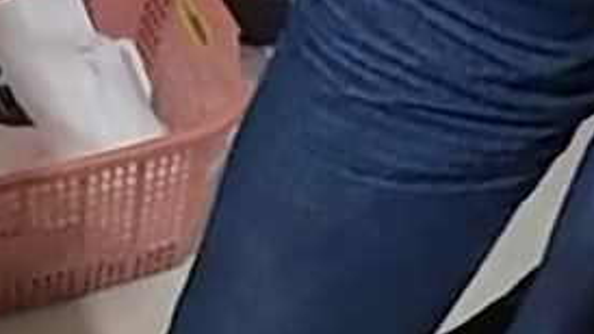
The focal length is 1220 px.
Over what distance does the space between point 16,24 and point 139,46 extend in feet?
0.593

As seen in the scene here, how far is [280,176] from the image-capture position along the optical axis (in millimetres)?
410

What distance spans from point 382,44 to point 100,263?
47.04 inches

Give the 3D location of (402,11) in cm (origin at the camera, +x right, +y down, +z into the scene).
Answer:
(3.1, -4.7, 37.1)

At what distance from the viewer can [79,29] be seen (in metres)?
1.607

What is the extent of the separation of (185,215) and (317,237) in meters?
1.135

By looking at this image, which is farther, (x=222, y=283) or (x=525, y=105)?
(x=222, y=283)

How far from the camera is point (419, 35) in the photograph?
0.372 meters

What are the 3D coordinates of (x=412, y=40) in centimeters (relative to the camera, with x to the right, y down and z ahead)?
(3.5, -3.8, 37.4)

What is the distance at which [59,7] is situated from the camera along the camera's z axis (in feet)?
5.277

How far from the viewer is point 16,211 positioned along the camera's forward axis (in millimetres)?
1394

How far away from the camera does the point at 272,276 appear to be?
41.9 centimetres

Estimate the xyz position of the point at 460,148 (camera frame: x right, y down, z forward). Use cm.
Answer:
(5.1, -0.6, 39.3)

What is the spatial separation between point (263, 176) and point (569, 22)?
0.116 meters

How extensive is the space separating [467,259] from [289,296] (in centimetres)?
6.3

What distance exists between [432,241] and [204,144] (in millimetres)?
960

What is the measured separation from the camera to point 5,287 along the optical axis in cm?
148.1

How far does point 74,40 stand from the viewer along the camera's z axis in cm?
160.2

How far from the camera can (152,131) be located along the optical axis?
1.567m
